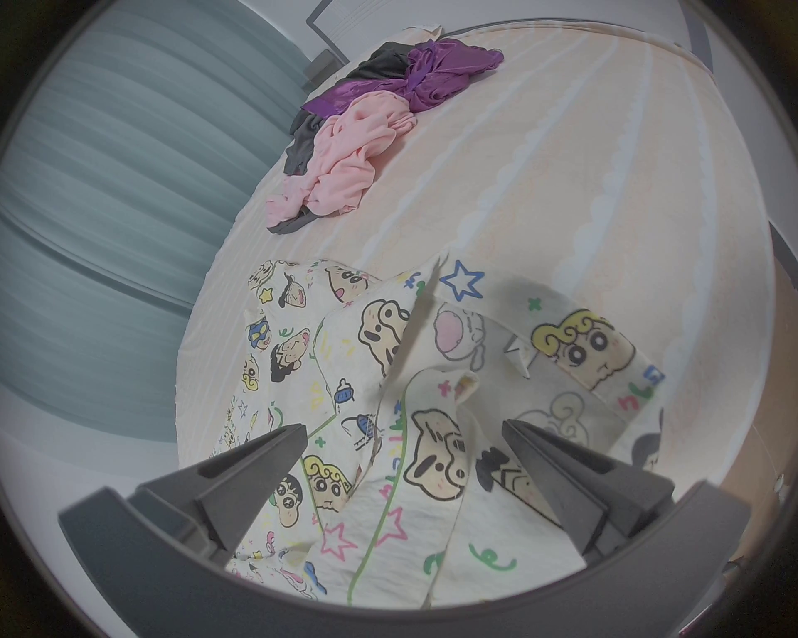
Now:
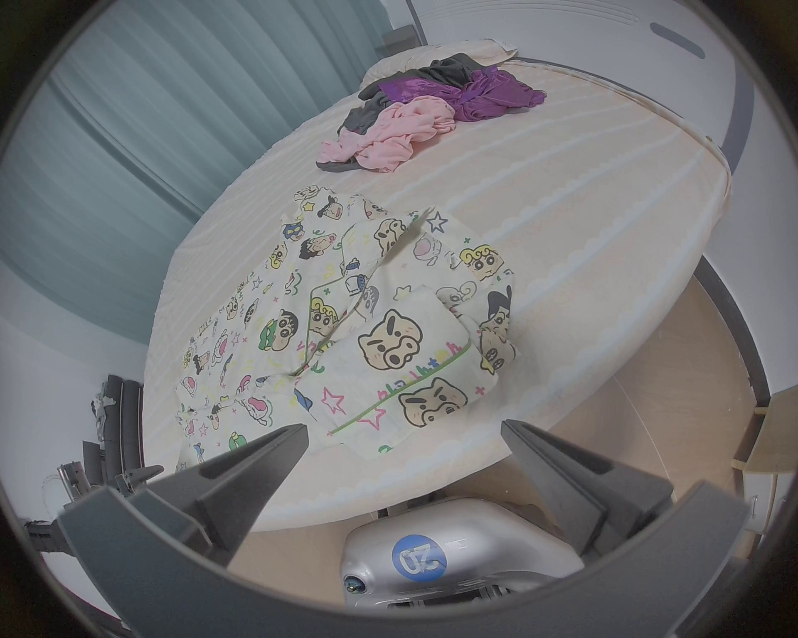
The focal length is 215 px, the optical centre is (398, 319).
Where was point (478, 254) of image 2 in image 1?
[570, 333]
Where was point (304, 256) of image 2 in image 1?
[277, 377]
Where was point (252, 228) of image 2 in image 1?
[227, 326]
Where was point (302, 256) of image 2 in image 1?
[274, 376]
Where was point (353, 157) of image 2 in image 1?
[303, 207]
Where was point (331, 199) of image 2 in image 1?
[288, 278]
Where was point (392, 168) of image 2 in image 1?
[356, 203]
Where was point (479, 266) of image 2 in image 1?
[578, 356]
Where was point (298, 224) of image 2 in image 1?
[263, 322]
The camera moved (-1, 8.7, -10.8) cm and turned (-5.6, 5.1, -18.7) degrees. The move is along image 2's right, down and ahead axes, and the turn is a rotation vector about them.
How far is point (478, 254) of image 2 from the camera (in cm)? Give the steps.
In image 1: (570, 333)
Lens distortion: too large to triangulate
Depth by eye ≈ 20.6 cm
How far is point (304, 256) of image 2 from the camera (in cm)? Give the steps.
In image 1: (277, 377)
Lens distortion: too large to triangulate
Depth by eye ≈ 29.7 cm
